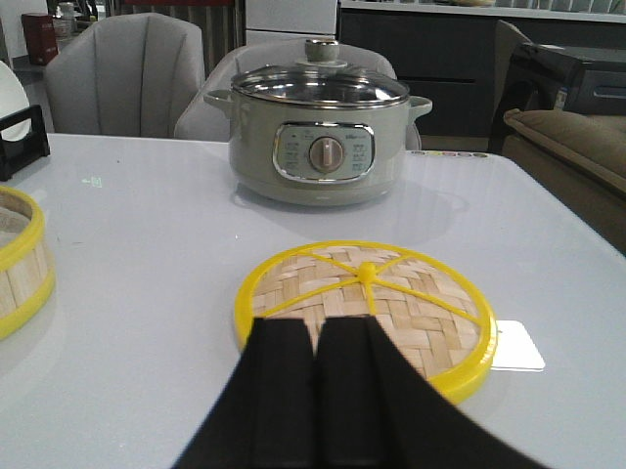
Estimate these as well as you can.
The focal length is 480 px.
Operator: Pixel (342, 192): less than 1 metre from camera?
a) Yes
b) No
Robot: a
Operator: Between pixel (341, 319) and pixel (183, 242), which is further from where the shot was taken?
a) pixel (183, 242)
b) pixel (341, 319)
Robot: a
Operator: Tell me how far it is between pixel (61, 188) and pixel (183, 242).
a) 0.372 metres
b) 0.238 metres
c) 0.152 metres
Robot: b
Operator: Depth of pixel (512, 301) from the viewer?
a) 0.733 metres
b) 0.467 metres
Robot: b
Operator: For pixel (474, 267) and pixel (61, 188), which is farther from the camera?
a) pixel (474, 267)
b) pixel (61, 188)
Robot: b
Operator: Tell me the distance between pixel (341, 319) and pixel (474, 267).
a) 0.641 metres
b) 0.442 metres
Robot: b
